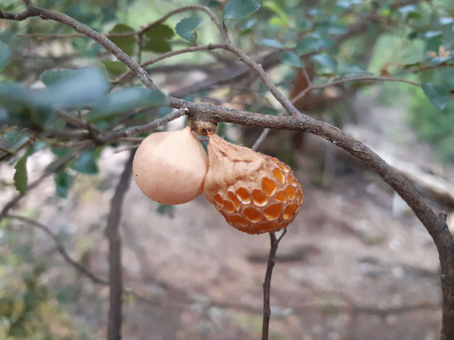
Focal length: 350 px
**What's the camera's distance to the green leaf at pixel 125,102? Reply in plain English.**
The green leaf at pixel 125,102 appears at a camera distance of 8.1 cm.

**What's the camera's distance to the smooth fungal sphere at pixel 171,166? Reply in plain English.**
The smooth fungal sphere at pixel 171,166 appears at a camera distance of 10.6 cm.

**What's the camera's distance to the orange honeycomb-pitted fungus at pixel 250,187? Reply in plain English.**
The orange honeycomb-pitted fungus at pixel 250,187 appears at a camera distance of 10.5 cm.

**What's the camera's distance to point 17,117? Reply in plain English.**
Point 17,117 appears at a camera distance of 7.4 cm.

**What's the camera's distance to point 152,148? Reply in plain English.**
Point 152,148 appears at a camera distance of 10.8 cm.

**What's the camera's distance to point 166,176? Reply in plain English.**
Point 166,176 appears at a camera distance of 10.6 cm.

